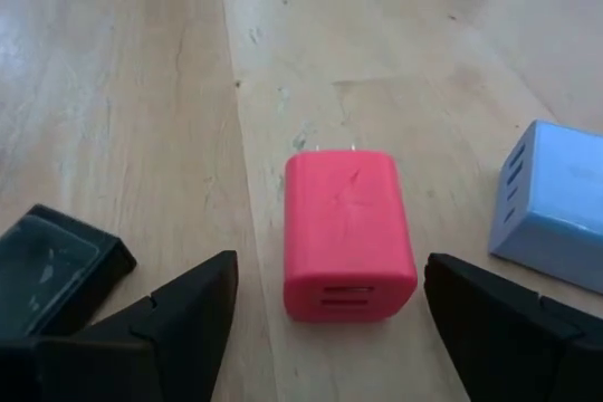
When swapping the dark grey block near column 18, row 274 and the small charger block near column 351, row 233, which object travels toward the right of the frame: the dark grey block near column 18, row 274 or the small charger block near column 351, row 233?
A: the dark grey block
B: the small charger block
A
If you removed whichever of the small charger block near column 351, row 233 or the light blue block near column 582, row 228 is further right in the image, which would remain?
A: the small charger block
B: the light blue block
A
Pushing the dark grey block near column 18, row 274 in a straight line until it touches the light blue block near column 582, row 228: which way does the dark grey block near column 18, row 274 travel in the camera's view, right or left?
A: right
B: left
A
